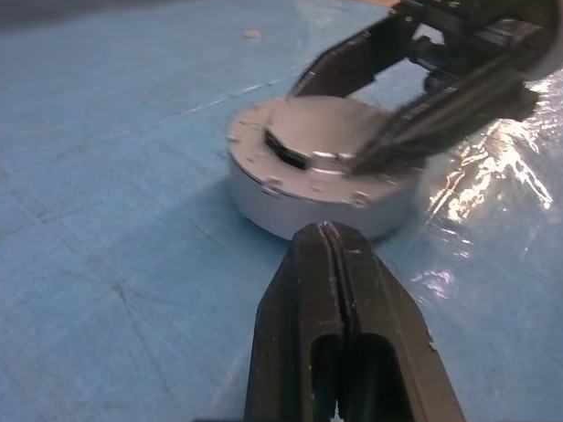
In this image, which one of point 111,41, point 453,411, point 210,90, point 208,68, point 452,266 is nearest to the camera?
point 453,411

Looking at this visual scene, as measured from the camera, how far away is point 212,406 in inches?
4.47

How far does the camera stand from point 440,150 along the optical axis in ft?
0.460

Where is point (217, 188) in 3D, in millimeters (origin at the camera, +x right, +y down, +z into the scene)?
(-35, -12, 196)

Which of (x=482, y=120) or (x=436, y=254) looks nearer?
(x=482, y=120)

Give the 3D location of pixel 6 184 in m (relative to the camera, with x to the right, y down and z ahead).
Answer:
(-0.146, -0.014, 0.190)

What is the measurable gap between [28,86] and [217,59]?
15.2cm

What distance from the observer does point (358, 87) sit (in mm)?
188

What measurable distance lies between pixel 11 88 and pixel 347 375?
0.322 metres

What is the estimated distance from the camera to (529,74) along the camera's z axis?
0.142 m

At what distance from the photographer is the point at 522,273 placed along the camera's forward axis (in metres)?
0.160

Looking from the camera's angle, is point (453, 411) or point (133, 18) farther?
point (133, 18)

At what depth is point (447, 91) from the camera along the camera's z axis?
0.442ft

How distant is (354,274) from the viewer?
71mm

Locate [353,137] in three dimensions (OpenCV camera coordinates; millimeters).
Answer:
(31, -31, 153)

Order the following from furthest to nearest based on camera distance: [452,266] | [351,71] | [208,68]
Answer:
[208,68] > [351,71] > [452,266]

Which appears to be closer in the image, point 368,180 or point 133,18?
point 368,180

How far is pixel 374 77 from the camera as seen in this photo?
0.188m

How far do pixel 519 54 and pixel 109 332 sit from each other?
7.29 inches

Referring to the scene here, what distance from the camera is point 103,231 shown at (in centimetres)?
16.8

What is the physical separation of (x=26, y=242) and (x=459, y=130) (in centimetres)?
18.9

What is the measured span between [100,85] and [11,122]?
7.1 centimetres

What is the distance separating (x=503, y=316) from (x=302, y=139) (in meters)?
0.108
